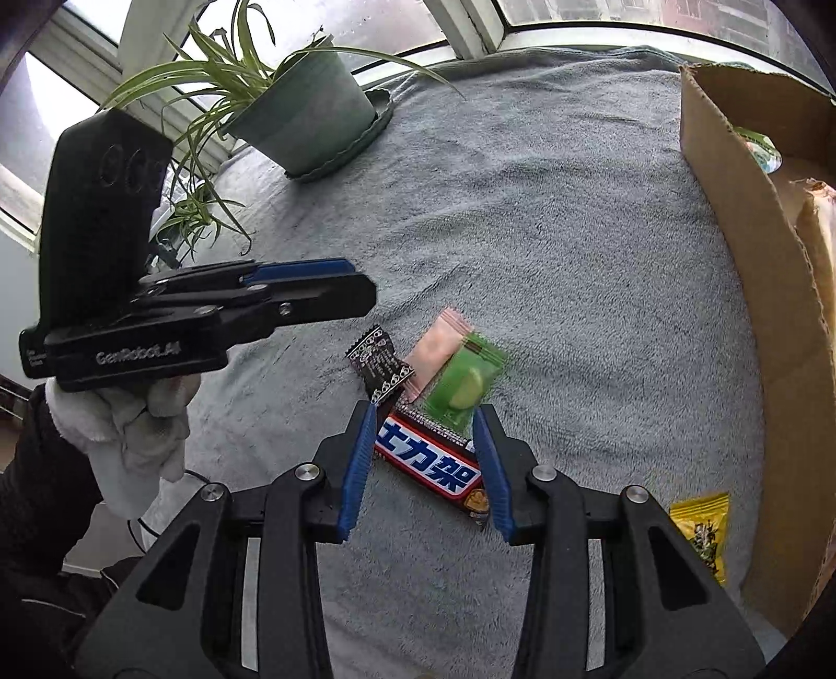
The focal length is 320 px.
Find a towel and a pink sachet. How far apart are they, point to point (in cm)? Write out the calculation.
Towel: pixel (548, 235), depth: about 15.6 cm
Pink sachet: pixel (437, 355), depth: about 15.9 cm
Gap in the image plane: about 8.7 cm
Depth gap = 15.9 - 15.6 = 0.3 cm
Straight-line distance = sqrt(gap in the image plane^2 + depth gap^2) = sqrt(8.7^2 + 0.3^2) = 8.7 cm
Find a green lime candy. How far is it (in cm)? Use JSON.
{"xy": [465, 382], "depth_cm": 14.7}
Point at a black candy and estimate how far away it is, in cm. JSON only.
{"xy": [378, 366], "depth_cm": 16.8}
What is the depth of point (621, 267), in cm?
13.1
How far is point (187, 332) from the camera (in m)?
0.079
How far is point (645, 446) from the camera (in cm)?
10.0
